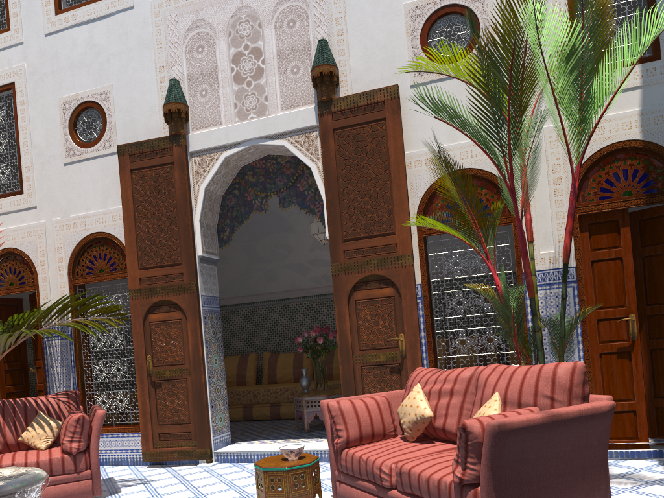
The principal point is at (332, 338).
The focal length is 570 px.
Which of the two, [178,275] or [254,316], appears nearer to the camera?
[178,275]

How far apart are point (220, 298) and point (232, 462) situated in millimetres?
3032

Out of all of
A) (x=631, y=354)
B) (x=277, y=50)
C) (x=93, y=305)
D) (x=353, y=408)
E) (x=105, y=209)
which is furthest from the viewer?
(x=105, y=209)

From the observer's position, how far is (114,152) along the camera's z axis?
4.58m

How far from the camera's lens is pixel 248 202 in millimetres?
4535

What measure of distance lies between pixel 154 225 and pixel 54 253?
1.07 meters

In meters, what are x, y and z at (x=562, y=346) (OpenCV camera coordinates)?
(1.15, 0.04, 2.82)

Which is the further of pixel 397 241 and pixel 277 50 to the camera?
pixel 277 50

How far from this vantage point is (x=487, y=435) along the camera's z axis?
6.18 feet

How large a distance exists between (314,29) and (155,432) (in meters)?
3.19

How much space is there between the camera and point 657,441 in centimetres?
343

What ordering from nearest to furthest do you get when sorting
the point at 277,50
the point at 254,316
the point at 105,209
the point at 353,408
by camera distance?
the point at 353,408 < the point at 277,50 < the point at 105,209 < the point at 254,316

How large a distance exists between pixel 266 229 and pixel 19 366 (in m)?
2.99

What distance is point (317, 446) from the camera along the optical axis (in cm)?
419

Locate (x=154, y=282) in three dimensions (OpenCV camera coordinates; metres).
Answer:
(-1.37, -0.43, 4.38)

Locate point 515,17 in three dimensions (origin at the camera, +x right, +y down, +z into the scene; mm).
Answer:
(929, -1631, 2881)

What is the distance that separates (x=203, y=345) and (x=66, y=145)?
2.11 metres

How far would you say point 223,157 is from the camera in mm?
4270

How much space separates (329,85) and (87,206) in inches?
88.3

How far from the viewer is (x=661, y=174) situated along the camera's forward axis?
338 cm

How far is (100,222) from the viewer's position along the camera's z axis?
183 inches

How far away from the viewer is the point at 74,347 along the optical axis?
4.75 metres

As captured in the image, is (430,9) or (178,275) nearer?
(430,9)
